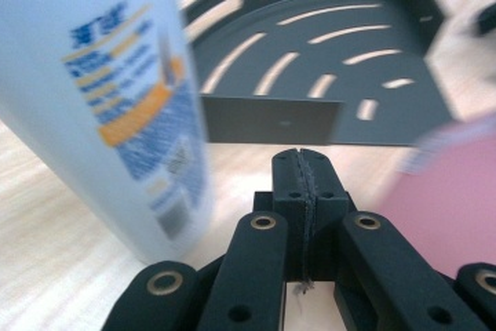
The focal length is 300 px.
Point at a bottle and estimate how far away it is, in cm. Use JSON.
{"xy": [86, 80], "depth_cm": 6.5}
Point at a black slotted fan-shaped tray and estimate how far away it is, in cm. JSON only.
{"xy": [334, 51], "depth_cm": 26.7}
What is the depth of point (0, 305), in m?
0.14
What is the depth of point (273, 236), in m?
0.07
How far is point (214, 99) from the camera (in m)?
0.17
